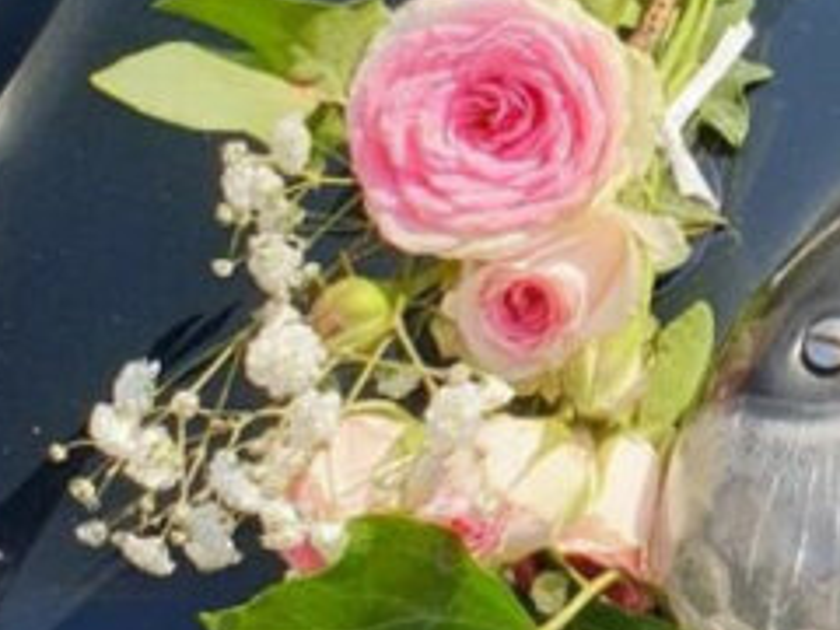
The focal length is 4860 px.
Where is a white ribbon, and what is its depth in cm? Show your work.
Pixel: (694, 106)
Edges: (677, 190), (736, 22)
Apparent span = sqrt((736 - 677)**2 + (190 - 22)**2) = 178 px
Actual span ~ 3.9 cm
Distance = focal length * actual span / apparent span = 4860 * 3.9 / 178 = 106.5 cm
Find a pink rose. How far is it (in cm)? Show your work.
Pixel: (488, 117)
Edges: (369, 208), (607, 29)
Apparent span = sqrt((607 - 369)**2 + (208 - 29)**2) = 298 px
Actual span ~ 6.1 cm
Distance = focal length * actual span / apparent span = 4860 * 6.1 / 298 = 99.5 cm
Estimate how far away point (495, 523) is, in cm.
98.5
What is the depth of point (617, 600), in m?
0.991
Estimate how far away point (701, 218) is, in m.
1.039
